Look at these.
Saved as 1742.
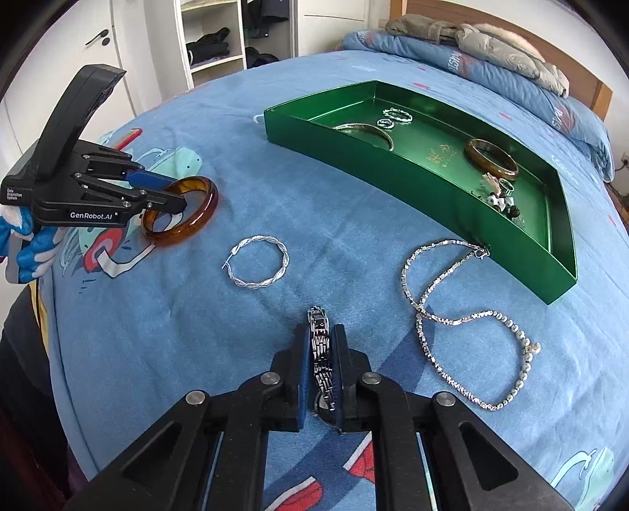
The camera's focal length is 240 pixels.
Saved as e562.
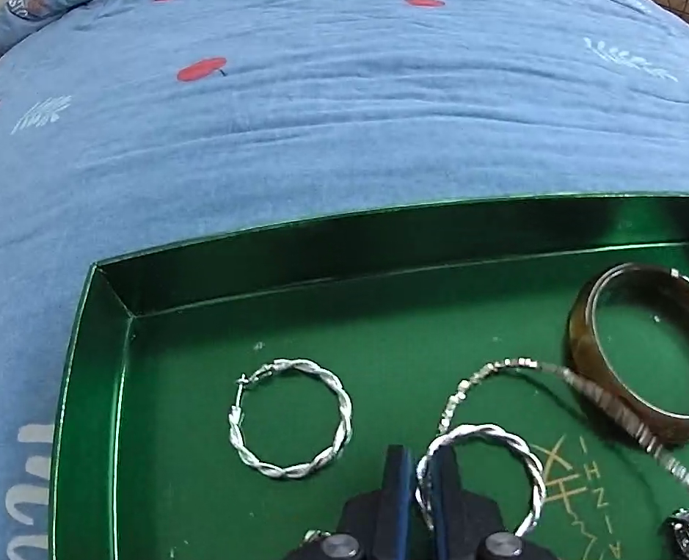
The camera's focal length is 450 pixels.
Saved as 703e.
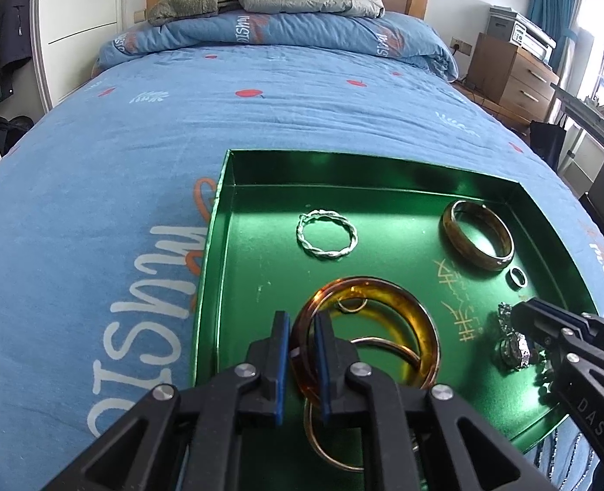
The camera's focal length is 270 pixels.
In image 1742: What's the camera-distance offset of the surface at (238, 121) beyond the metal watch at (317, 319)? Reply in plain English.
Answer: The surface at (238, 121) is farther by 143 mm.
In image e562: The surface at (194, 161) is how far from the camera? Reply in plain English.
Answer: Somewhere near 242 mm.
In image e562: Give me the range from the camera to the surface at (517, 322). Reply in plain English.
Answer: I'd say 154 mm.
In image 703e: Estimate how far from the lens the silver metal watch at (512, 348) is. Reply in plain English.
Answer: Roughly 124 mm.
